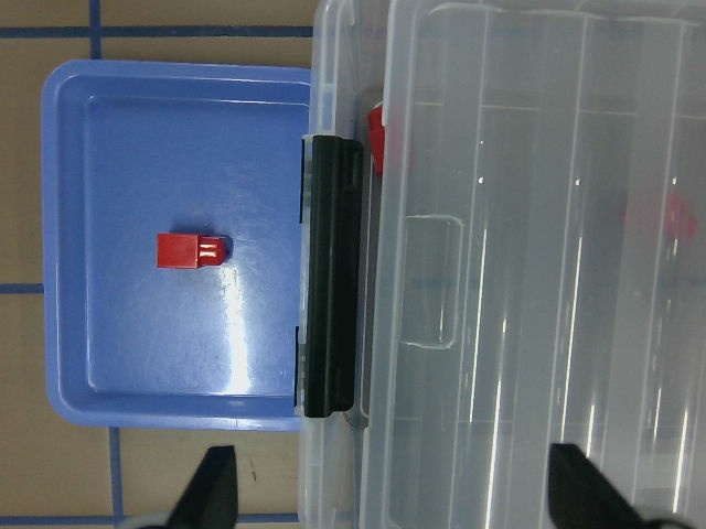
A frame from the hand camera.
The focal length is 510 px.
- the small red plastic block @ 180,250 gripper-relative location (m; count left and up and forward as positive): 0.169, 0.040, 0.299
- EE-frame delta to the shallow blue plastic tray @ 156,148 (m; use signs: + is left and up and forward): 0.200, 0.134, 0.333
